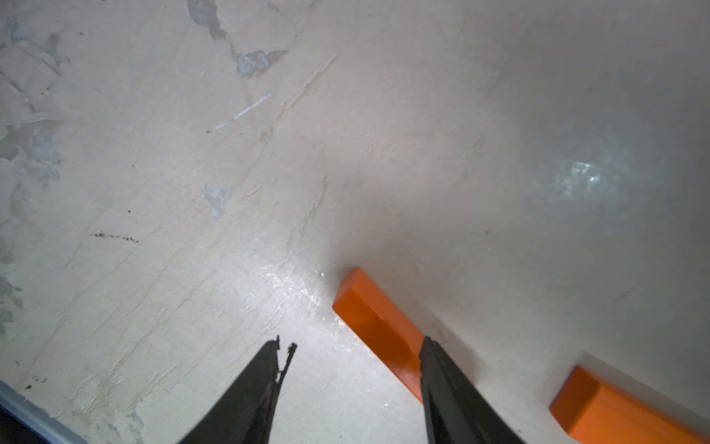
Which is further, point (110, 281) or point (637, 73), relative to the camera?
point (110, 281)

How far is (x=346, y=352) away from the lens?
13.9cm

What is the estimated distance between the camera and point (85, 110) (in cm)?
14.0

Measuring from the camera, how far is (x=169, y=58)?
0.134 metres

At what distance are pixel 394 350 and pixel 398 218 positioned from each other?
5.9cm

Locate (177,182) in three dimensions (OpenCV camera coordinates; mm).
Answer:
(-97, -20, 139)

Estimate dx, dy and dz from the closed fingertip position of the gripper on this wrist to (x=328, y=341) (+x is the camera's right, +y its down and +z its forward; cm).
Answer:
(-1.3, 1.2, 4.4)

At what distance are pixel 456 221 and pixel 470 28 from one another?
0.088 metres

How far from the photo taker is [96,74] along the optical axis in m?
0.138

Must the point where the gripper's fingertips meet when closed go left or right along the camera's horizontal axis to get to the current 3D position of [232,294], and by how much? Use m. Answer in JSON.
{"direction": "left", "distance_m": 0.068}

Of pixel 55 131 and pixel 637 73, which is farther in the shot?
pixel 55 131

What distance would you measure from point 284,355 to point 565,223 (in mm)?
162

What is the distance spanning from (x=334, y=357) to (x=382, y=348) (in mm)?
43

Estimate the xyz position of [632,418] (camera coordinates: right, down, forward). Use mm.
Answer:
(134, 87, 118)

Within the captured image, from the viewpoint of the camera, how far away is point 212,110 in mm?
135

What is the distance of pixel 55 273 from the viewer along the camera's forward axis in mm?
150

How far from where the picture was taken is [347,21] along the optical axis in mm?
125

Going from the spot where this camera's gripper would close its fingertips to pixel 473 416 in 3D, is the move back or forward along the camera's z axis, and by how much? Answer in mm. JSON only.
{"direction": "back", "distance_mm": 33}

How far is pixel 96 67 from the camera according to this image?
13.8 cm

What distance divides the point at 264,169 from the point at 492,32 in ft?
0.428

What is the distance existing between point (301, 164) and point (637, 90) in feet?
0.542

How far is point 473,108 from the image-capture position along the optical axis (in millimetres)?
124

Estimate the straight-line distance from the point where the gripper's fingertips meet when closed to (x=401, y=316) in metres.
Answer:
0.042

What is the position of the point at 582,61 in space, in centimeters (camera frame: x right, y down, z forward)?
(11.0, -7.1, 11.8)
